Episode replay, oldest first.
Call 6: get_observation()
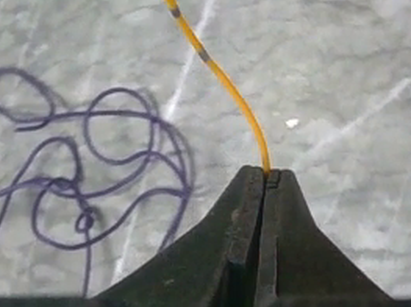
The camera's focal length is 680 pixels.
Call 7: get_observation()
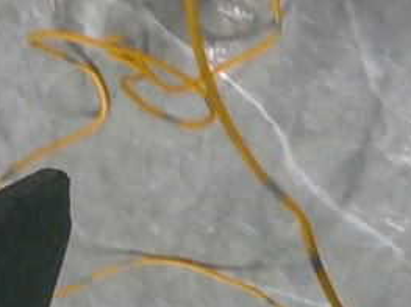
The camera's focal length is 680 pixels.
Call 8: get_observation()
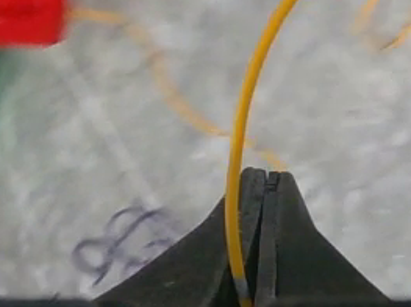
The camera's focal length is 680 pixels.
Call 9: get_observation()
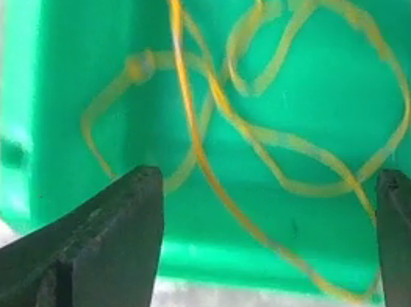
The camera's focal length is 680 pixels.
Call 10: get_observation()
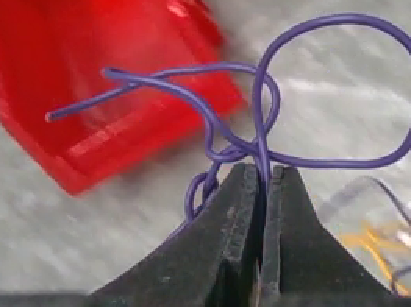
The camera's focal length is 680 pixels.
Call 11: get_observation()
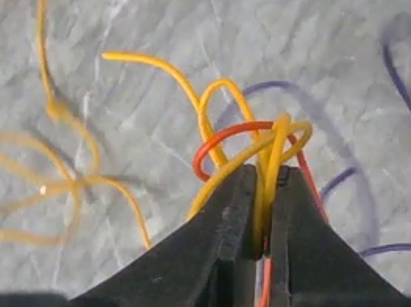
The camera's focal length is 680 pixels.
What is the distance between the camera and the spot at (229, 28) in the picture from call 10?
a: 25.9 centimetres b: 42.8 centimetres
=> b
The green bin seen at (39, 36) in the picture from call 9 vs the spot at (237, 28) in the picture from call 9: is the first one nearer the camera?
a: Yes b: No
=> a
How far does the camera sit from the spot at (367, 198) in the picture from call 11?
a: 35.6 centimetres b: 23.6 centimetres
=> b
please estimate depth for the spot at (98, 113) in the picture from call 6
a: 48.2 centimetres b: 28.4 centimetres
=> b
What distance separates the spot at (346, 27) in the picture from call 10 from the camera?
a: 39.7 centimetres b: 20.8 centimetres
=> a
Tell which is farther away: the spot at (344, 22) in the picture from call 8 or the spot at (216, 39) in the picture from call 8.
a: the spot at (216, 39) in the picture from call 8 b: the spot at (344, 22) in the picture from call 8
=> a
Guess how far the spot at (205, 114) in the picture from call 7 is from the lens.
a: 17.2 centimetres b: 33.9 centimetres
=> a
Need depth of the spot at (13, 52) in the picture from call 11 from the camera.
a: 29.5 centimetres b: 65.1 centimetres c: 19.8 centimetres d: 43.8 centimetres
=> a
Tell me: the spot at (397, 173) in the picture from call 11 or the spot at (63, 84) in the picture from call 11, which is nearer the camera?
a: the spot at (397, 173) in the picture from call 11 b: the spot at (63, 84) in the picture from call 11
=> a
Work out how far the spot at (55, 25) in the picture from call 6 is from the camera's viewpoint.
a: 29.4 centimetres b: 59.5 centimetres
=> a
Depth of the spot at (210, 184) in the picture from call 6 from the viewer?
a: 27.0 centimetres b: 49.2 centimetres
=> a
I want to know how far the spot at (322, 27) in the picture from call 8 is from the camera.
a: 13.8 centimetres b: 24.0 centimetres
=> b
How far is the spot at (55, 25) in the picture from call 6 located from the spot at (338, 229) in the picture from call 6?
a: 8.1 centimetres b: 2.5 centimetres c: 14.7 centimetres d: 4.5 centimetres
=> c
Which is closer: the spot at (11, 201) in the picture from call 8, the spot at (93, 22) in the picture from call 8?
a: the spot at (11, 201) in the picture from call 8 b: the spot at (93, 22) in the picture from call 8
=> b
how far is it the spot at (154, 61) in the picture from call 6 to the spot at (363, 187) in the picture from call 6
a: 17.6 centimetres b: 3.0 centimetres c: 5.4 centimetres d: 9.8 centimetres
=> d
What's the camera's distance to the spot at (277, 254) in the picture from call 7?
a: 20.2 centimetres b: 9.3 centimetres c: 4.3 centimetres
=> a
